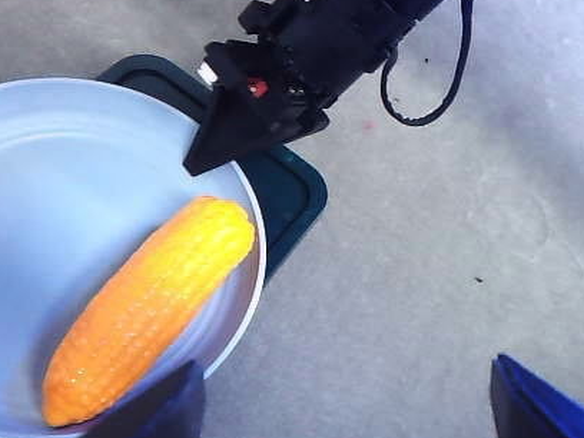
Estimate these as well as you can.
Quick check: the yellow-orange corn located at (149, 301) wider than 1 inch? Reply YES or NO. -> YES
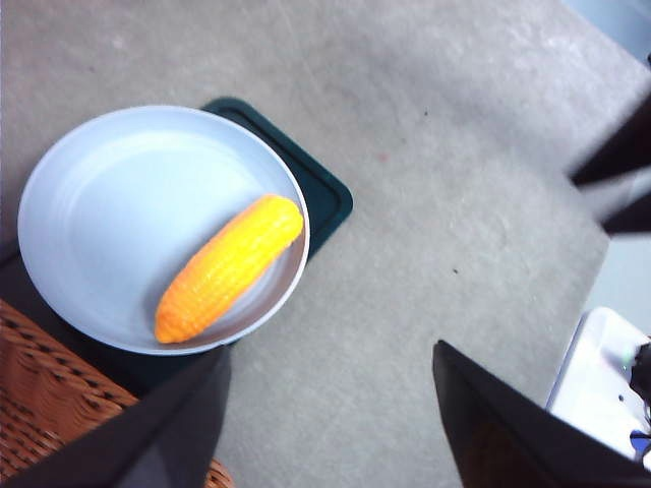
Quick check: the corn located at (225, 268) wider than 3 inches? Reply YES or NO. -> NO
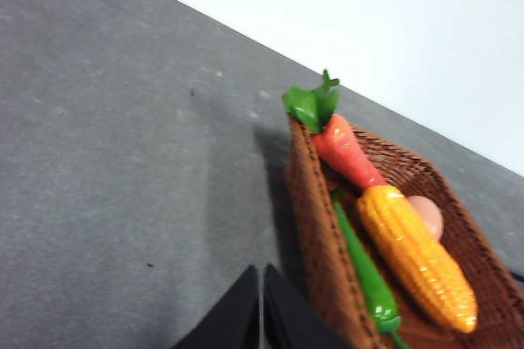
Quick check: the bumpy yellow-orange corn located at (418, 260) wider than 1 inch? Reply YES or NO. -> YES
